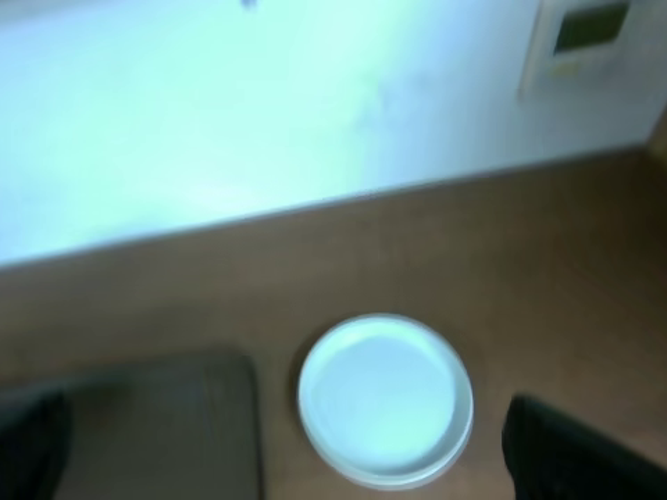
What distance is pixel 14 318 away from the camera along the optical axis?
2.104ft

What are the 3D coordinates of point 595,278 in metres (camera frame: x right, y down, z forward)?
(0.335, 0.037, 0.617)

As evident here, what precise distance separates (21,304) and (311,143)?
1.701ft

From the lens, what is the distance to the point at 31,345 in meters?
0.609

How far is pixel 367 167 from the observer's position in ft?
2.333

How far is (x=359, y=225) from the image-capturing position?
70.8cm

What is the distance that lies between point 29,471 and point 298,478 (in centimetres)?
44.9

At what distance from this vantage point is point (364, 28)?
1.782 feet

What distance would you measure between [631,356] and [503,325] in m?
0.134

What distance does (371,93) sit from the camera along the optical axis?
61.2 cm

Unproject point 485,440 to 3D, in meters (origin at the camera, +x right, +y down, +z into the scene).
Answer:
(0.158, 0.201, 0.492)

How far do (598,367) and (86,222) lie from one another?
0.733 meters

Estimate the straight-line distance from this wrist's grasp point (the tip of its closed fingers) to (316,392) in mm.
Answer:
450

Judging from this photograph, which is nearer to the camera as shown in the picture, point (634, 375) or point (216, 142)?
point (634, 375)

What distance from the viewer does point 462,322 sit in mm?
586

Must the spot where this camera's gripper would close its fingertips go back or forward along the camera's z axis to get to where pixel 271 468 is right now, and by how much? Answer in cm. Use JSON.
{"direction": "forward", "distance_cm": 38.9}

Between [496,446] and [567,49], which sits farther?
[567,49]

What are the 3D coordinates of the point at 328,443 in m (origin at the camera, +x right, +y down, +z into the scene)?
(-0.006, 0.209, 0.489)

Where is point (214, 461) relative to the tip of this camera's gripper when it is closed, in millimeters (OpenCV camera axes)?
(-122, 202, 396)

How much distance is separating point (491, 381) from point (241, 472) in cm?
29.9

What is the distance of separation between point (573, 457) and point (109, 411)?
58.4 cm

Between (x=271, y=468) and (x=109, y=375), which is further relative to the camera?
(x=109, y=375)

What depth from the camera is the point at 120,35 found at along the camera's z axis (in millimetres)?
489

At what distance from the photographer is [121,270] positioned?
0.690 meters

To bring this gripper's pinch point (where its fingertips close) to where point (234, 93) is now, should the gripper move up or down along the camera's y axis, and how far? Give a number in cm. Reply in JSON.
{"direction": "up", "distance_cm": 23.7}
